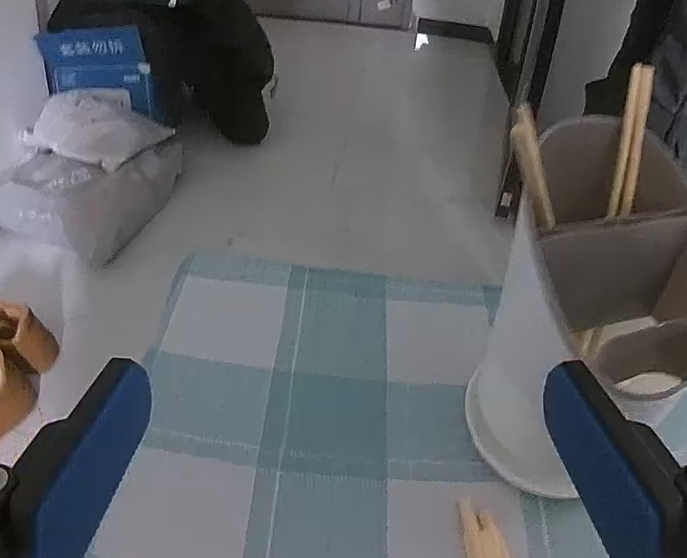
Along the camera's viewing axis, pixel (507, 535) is 0.254 metres out.
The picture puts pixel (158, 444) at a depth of 0.278 metres.
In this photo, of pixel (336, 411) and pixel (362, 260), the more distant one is pixel (362, 260).
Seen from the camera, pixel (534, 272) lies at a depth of 0.208 metres.
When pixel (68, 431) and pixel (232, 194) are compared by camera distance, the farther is pixel (232, 194).
